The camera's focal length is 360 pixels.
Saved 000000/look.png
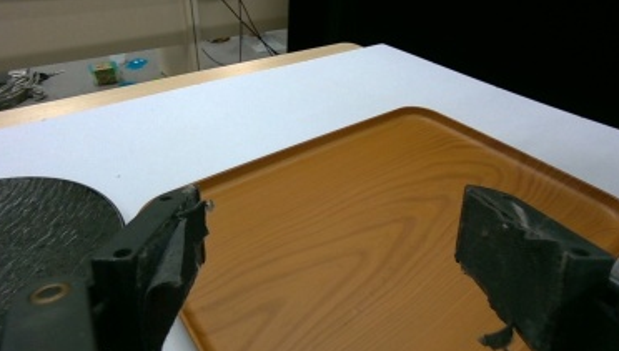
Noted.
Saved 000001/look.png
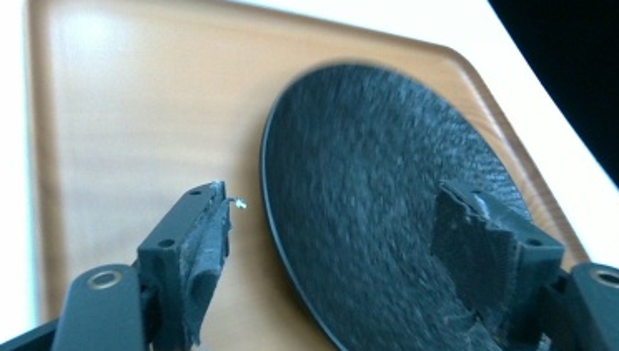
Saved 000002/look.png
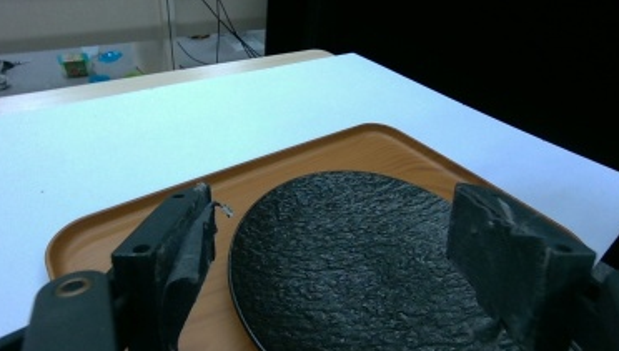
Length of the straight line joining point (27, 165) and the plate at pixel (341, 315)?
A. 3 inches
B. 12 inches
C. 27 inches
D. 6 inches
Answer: B.
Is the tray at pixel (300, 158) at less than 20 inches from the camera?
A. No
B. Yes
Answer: B.
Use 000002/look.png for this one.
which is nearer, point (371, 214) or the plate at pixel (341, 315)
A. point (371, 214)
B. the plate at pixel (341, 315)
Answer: B.
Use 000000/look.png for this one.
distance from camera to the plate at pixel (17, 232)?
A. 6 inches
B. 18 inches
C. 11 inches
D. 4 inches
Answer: C.
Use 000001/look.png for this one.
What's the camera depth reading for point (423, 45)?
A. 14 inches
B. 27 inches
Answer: A.
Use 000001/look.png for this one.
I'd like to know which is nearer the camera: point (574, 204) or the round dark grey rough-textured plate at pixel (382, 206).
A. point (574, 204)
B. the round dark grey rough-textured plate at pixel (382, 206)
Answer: B.
